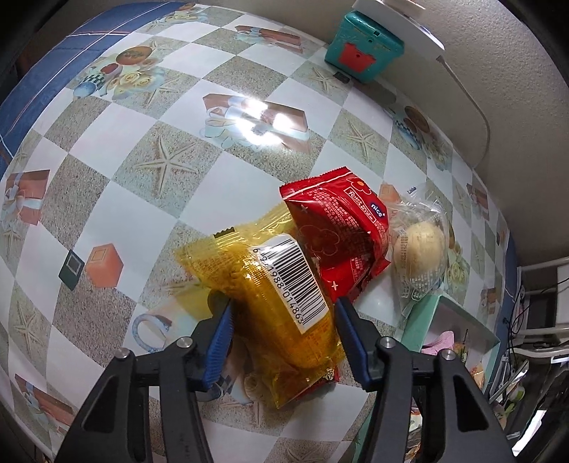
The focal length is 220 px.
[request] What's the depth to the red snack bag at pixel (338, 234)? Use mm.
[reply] around 128 millimetres
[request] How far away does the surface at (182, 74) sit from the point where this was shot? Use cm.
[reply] around 14.7 centimetres
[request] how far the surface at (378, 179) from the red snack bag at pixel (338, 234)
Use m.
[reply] around 0.104 metres
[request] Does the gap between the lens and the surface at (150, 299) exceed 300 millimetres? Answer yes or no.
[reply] no
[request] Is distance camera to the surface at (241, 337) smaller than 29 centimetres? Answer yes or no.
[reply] yes
